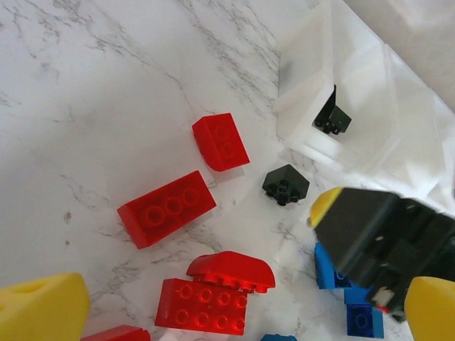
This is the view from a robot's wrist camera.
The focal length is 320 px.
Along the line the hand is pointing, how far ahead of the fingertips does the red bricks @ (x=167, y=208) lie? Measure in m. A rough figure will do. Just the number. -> 0.12
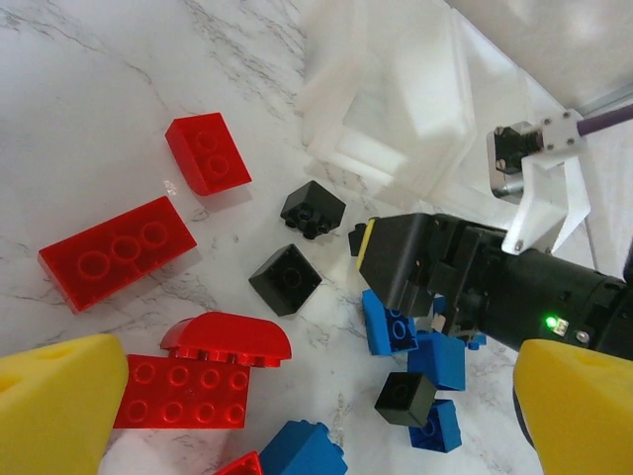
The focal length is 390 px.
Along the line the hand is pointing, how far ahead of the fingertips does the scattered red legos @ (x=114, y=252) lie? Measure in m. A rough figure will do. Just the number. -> 0.09
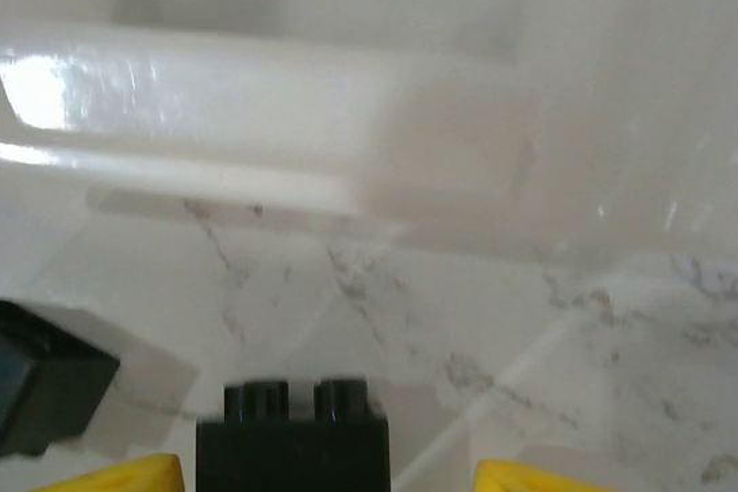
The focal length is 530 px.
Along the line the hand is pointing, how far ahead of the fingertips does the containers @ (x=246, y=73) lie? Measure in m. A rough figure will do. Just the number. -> 0.02
